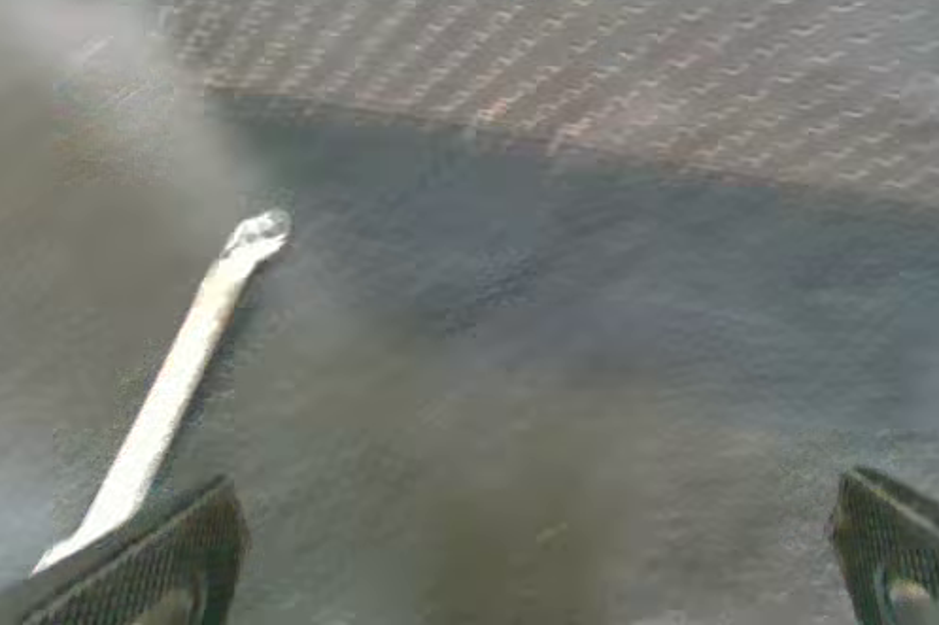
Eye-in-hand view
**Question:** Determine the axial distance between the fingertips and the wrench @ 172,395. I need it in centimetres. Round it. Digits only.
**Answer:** 16

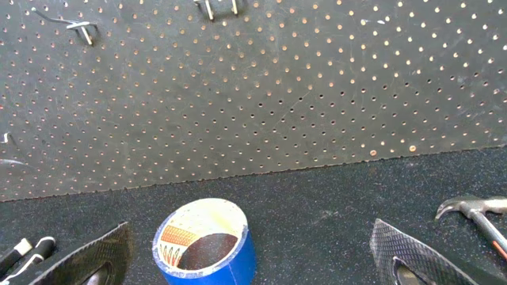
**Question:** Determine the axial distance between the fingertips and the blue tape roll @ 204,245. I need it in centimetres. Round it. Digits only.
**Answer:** 12

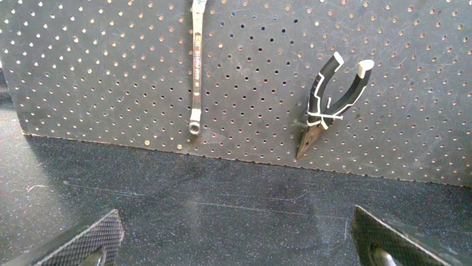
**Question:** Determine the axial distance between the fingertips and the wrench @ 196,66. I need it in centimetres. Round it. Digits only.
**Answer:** 24

